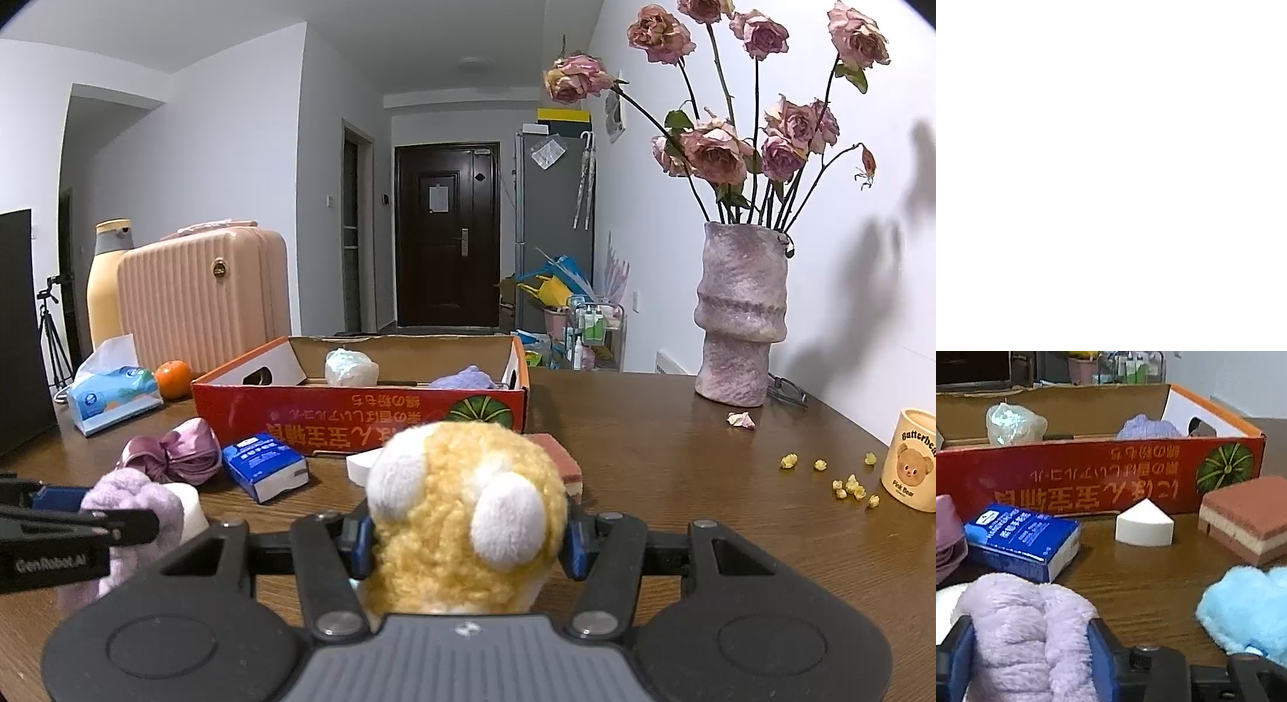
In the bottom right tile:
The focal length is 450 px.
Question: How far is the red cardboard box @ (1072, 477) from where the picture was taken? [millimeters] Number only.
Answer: 350

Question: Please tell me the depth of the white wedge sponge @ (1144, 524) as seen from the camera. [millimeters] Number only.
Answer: 339

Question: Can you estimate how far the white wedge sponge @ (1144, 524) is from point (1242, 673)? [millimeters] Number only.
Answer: 246

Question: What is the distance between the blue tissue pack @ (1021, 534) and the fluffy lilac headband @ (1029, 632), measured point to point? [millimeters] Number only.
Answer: 165

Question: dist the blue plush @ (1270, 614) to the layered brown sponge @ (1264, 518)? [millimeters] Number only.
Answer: 118

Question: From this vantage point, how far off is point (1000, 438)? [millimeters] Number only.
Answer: 469

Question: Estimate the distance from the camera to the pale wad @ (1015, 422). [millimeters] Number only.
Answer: 470

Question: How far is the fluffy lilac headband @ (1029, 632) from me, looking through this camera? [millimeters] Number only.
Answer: 141

